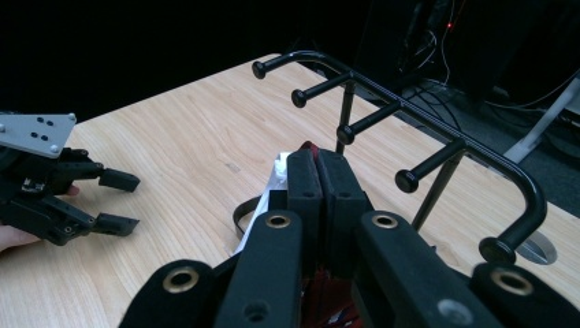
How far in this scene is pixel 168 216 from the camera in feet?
1.139

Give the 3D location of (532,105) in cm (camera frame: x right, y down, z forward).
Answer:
(128.3, -30.5, 155.5)

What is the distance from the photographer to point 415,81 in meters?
1.743

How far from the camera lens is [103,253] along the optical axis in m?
0.312

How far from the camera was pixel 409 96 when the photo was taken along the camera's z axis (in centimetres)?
170.4

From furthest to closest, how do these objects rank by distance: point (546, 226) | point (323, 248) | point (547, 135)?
point (547, 135) > point (546, 226) > point (323, 248)

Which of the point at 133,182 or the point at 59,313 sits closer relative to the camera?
the point at 59,313

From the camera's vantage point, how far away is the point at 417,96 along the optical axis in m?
1.717

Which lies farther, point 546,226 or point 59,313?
point 546,226

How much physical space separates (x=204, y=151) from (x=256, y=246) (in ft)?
1.257

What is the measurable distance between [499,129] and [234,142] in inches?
63.95

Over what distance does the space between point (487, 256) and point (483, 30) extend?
165.7cm

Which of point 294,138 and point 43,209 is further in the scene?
point 294,138

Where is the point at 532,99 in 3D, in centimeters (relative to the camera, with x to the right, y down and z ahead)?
(129.8, -34.5, 157.3)

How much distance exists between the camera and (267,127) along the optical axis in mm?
468

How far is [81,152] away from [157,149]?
4.09 inches

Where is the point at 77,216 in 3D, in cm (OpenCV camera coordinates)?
(-20.1, 5.0, 28.0)

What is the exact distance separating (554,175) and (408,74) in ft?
2.741

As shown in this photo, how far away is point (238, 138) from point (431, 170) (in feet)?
1.090

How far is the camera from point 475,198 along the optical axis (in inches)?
14.99

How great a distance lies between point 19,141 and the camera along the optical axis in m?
0.230

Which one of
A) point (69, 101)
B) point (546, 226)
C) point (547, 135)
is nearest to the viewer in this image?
point (546, 226)

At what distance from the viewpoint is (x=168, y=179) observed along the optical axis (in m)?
0.387
